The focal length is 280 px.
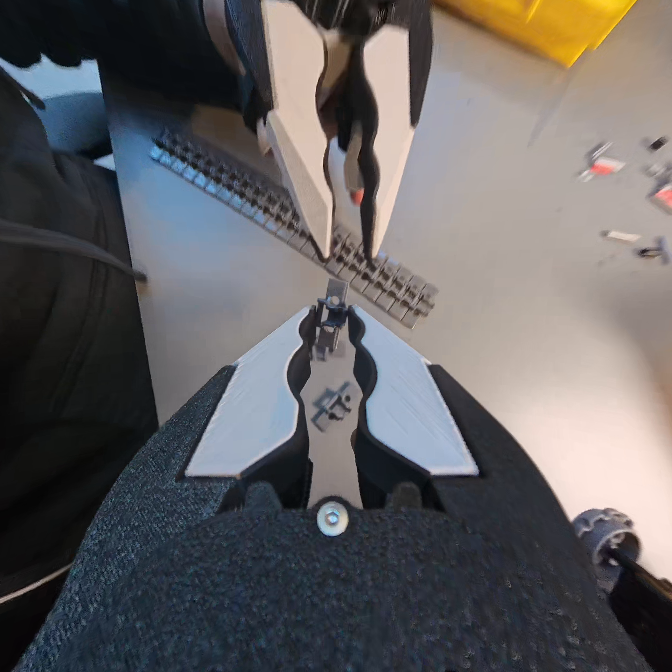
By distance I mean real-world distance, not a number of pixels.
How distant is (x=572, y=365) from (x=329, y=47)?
255mm

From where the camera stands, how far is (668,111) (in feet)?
0.860

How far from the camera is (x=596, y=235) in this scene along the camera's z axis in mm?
234

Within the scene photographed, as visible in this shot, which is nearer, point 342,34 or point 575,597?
point 575,597

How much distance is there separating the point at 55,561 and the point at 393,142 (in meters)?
0.339

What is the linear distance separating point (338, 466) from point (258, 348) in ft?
0.417

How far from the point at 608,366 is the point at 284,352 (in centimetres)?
25.0

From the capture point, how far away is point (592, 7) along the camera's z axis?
0.221 m

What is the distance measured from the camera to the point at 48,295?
0.166 m

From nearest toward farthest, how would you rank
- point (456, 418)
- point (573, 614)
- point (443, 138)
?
point (573, 614)
point (456, 418)
point (443, 138)

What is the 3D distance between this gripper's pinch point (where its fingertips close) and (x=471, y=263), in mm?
139

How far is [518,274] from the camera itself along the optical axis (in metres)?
0.226

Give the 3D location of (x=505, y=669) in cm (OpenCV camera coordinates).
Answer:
(2.2, 4.3, 3.7)

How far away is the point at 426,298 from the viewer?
8.60 inches

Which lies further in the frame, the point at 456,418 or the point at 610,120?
the point at 610,120

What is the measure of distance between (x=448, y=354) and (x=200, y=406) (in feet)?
0.591

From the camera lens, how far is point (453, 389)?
85 millimetres

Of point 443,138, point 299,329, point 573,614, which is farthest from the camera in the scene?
point 443,138

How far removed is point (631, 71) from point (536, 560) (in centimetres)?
44.4

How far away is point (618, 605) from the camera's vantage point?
136 mm

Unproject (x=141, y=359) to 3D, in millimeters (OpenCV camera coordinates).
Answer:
(-141, 17, 205)

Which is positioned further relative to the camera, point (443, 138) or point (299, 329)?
point (443, 138)

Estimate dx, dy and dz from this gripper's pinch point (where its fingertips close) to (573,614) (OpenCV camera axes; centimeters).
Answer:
(3.7, 5.7, -10.9)

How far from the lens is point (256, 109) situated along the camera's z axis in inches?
5.19

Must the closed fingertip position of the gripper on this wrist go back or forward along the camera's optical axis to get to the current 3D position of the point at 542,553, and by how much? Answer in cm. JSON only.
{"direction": "back", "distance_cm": 10.2}

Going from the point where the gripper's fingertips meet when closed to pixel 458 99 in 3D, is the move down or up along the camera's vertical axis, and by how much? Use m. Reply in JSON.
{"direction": "up", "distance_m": 0.203}

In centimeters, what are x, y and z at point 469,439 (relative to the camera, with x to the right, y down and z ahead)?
(3.3, 2.6, 7.0)
